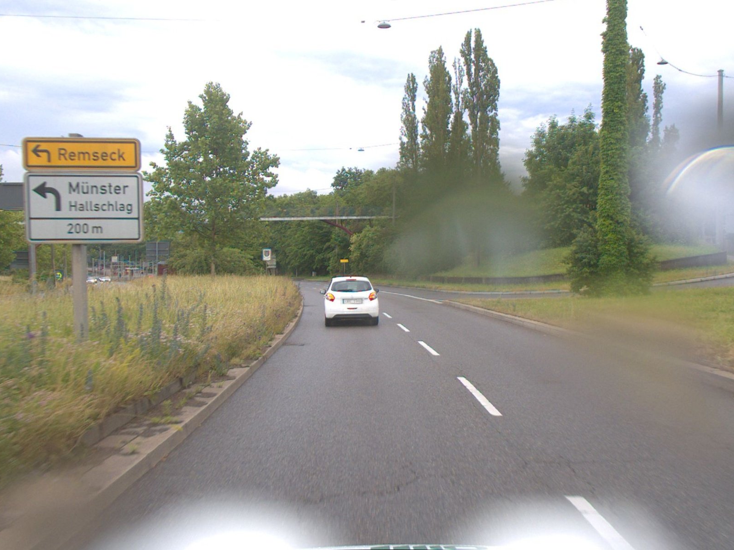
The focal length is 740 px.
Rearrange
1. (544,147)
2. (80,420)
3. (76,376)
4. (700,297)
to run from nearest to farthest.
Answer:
1. (80,420)
2. (76,376)
3. (700,297)
4. (544,147)

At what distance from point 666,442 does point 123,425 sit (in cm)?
505

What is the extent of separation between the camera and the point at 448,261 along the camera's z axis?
6519 centimetres

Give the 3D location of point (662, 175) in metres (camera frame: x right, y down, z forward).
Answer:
(20.56, -6.60, 50.89)

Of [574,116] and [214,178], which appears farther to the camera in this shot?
[574,116]

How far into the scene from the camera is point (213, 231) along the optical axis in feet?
129

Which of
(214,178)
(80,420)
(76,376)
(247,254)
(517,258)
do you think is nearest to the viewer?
(80,420)

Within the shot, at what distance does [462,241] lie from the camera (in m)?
65.0

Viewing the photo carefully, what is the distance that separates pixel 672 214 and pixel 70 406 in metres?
51.8

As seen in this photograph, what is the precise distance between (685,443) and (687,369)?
4.51 meters

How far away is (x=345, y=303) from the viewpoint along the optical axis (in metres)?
22.0

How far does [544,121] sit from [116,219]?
2152 inches

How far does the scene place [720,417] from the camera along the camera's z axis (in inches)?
311

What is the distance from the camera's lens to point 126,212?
8.34 meters

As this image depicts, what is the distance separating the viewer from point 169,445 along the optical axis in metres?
6.52

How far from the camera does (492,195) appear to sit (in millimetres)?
77982

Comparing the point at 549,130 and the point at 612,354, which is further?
the point at 549,130

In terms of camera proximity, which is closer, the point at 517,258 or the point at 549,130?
the point at 517,258

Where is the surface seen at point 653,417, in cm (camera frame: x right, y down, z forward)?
(307, 146, 786)

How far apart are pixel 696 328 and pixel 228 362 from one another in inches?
400

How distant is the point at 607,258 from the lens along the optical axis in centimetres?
2854

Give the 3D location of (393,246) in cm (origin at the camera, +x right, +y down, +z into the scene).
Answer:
(275, -281, 7621)

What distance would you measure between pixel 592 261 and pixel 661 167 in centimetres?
2572
